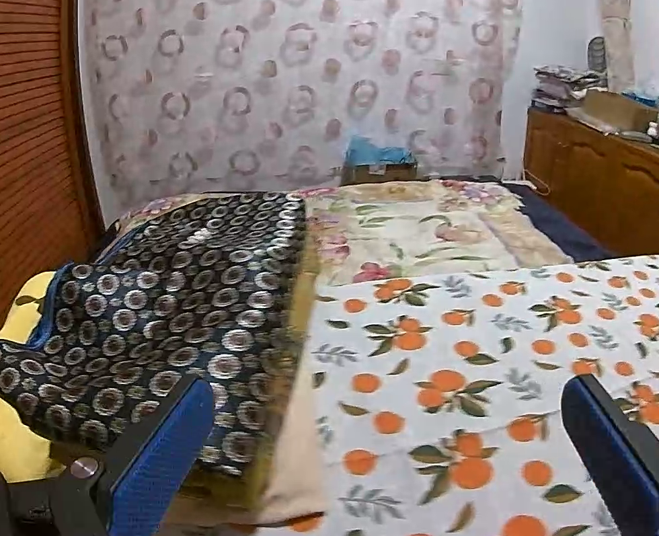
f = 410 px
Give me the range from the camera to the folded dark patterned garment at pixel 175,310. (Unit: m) Maybe 0.251 meters.
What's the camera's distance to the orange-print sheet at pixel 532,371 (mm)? Roughly 283 millimeters.
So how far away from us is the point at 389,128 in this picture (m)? About 1.944 meters from the camera.
